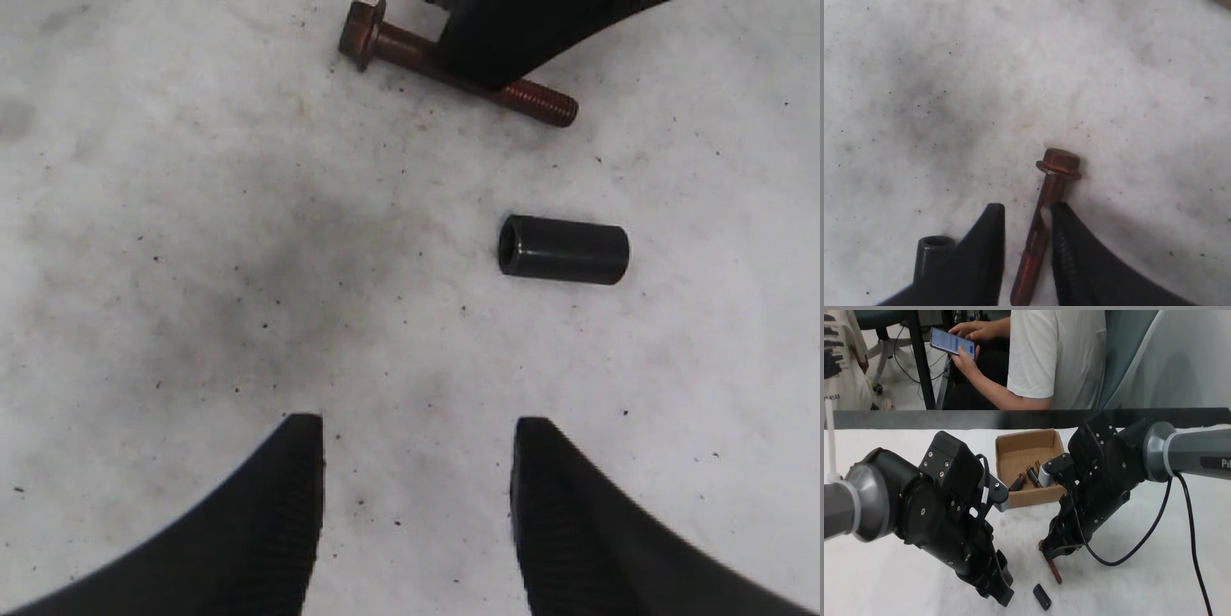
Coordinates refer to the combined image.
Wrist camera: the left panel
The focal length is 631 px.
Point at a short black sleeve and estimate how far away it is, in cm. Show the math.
Location: (564, 250)
Opposite edges: (497, 244), (629, 256)
Apparent size = sqrt((629 - 497)**2 + (256 - 244)**2) = 133 px
Real size ~ 3.7 cm
Depth = focal length * real size / apparent size = 631 * 3.7 / 133 = 17.6 cm
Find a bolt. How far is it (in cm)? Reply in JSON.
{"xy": [386, 42], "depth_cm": 17.8}
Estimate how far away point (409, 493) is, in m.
0.174
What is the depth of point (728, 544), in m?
0.191
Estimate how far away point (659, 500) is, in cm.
18.8
